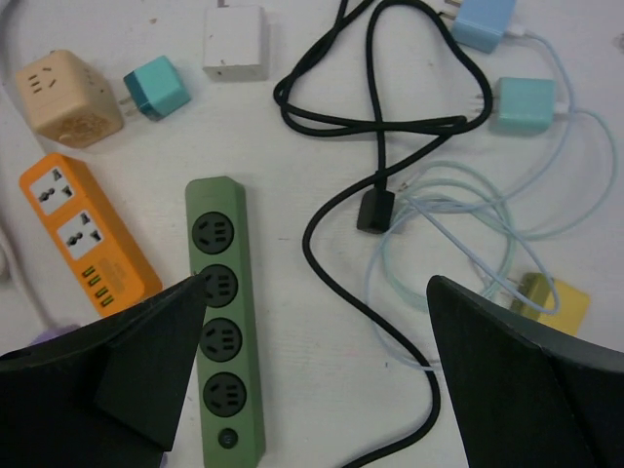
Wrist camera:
Estimate the camera's range to point 391,137. I need it in cm. No need to be exact.
34
What's the additional depth of point 312,417 compared with point 551,428 in cm? No need to be exact.
26
If you stretched a string from point 298,356 straight to point 573,97, how long would it be in cm? No need to be exact.
33
What's the camera's distance to point 85,58 in cm? No need to be exact.
38
What's the range from the camera to point 298,356 in cm? No need to be exact.
34
In three-dimensional space, how far apart are point 551,428 and point 312,417 in cm? No need to be exact.
29
Tell me the distance between the camera and point 214,375. I need it in cm. No need to be exact.
31
What is the depth value of point 573,97 in cm? No need to be exact.
33
